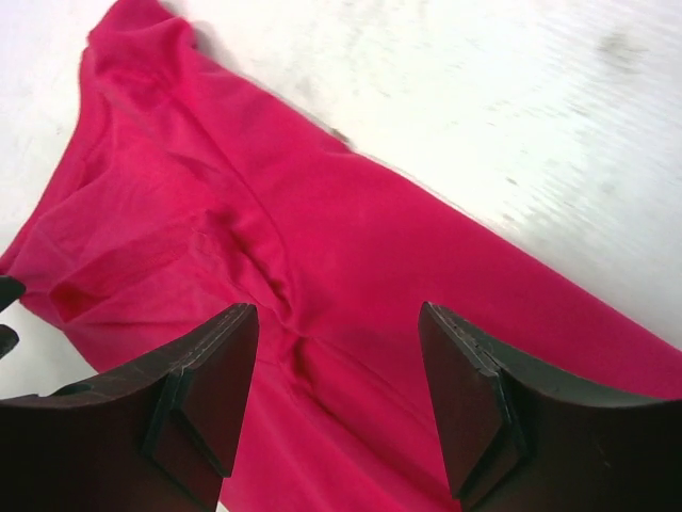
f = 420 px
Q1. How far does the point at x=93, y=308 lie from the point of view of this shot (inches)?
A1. Approximately 11 inches

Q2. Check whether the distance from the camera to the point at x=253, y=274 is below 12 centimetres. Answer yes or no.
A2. No

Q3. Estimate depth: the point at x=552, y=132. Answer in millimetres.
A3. Approximately 183 millimetres

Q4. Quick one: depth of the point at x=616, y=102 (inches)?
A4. Approximately 7 inches

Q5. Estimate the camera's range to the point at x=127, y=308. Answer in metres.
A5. Approximately 0.27 metres

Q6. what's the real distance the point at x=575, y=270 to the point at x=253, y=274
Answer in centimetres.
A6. Approximately 16 centimetres

